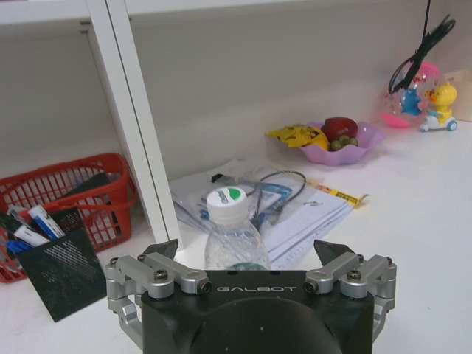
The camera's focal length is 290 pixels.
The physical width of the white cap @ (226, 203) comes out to 3cm.
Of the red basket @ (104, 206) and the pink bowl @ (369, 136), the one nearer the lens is the red basket.
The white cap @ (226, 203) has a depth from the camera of 22cm.
